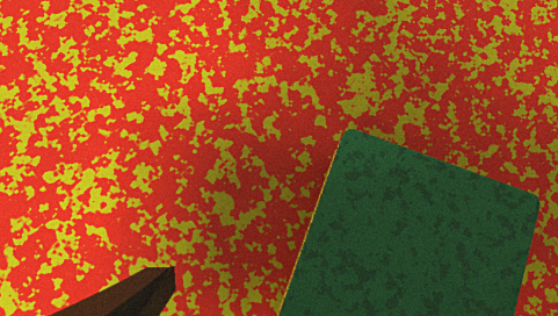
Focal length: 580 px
* **dist the point at x=450, y=83 to the sponge at x=408, y=245:** 7 cm
* **depth of the point at x=488, y=172:** 20 cm
* **distant one of the sponge at x=408, y=245, the point at x=186, y=242:** the point at x=186, y=242
* **depth at the point at x=479, y=84:** 21 cm
* **lens-to-point at x=450, y=83 distance:** 21 cm
* **Euclidean the point at x=49, y=142–the point at x=488, y=172:** 15 cm
* **the point at x=244, y=260 z distance from camera:** 20 cm
